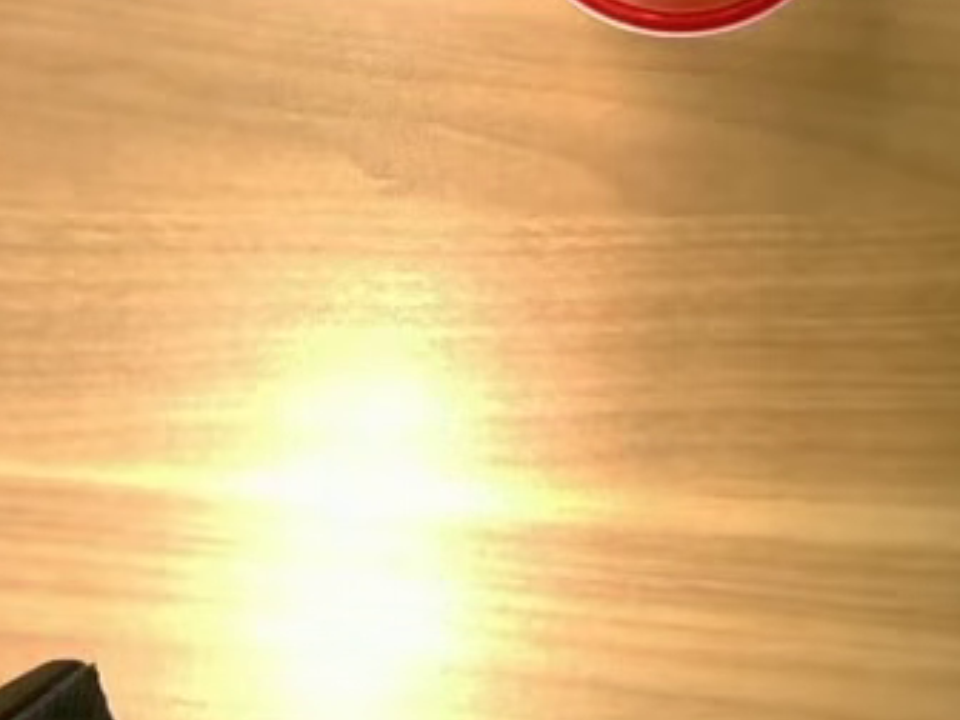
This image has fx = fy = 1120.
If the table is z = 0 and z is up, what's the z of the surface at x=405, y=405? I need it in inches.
0.0 inches
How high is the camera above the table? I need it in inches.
11.9 inches
